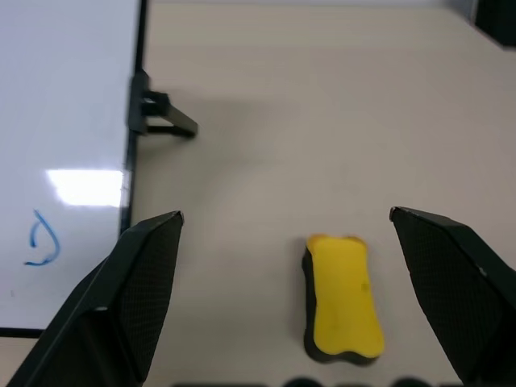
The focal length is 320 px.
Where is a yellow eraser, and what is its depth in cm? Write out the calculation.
Location: (344, 294)
Edges: (341, 237), (344, 361)
Apparent size = √((344 - 341)² + (361 - 237)²) = 124 px
Actual size ≈ 7.8 cm
Distance = focal length · actual size / apparent size = 320 · 7.8 / 124 = 20.1 cm
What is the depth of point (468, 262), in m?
0.067
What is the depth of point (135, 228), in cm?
8.0
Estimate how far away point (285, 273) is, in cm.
22.1
